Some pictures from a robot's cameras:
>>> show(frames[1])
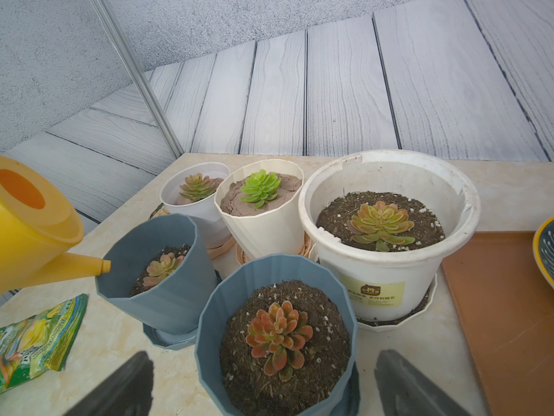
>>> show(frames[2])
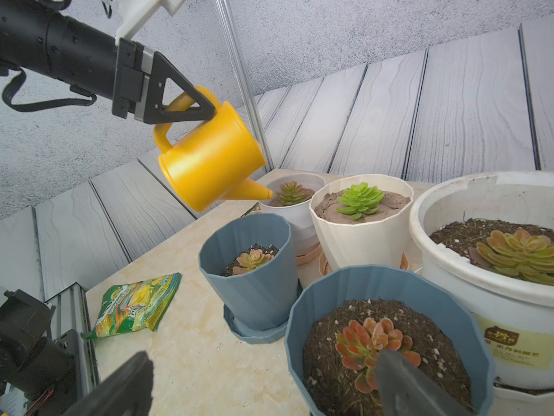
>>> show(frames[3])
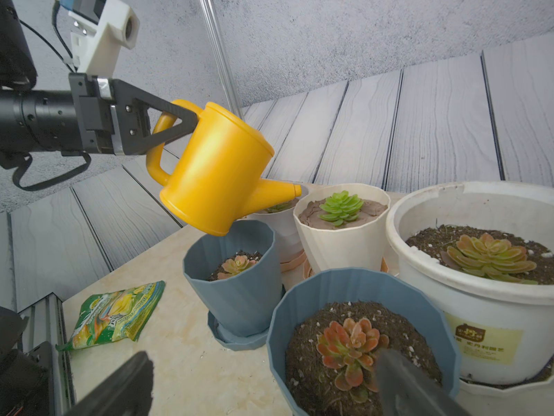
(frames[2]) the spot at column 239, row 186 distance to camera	33.5cm
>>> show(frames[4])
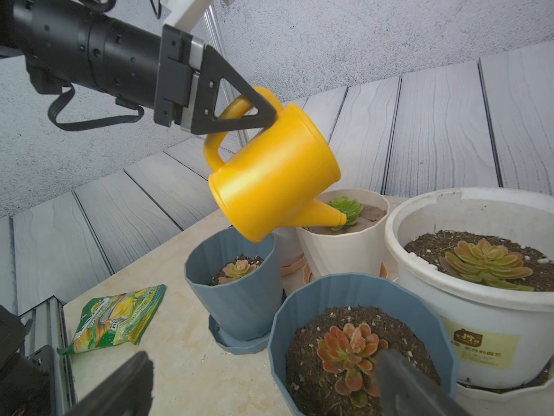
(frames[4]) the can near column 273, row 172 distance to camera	23.2cm
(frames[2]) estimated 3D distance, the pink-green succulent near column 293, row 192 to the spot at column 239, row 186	11.9cm
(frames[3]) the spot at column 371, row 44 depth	53.5cm
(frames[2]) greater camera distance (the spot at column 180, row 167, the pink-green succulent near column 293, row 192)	the pink-green succulent near column 293, row 192
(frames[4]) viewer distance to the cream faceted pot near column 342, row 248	29.9cm
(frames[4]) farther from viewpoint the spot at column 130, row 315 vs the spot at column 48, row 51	the spot at column 130, row 315
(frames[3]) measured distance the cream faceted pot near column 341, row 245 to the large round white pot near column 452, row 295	12.3cm
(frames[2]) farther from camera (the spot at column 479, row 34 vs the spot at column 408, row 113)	the spot at column 408, row 113
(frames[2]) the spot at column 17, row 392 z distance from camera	34.6cm
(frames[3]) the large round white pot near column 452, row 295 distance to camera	19.1cm
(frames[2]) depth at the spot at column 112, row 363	36.0cm
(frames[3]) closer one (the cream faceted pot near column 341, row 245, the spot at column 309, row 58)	the cream faceted pot near column 341, row 245
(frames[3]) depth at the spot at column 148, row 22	64.5cm
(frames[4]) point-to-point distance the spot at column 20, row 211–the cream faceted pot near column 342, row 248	78.1cm
